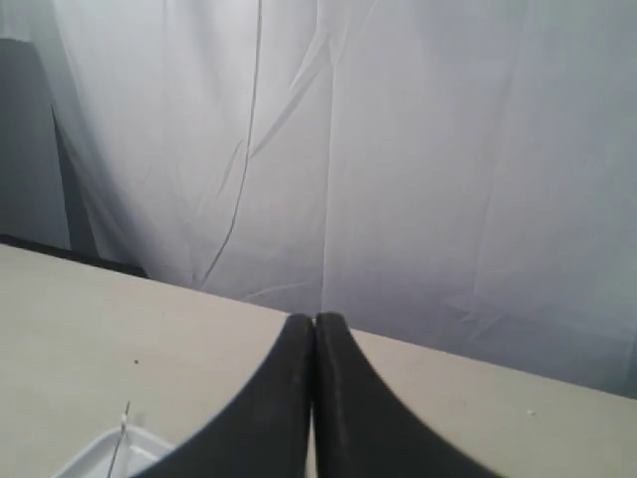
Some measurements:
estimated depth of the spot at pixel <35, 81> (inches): 42
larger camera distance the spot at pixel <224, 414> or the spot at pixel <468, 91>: spot at pixel <468, 91>
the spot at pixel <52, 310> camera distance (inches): 28
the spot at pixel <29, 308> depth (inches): 28
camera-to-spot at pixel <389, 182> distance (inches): 30
